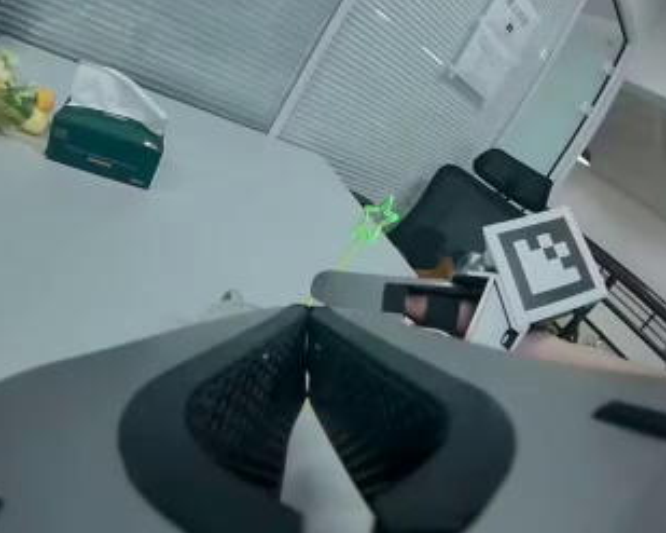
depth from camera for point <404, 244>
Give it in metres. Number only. 1.308
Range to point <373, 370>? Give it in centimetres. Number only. 9.1
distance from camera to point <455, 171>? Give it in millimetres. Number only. 1307
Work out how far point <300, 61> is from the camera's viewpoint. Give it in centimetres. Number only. 80.5
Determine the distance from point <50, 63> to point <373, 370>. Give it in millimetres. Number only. 854
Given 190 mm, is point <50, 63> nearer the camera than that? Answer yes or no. no
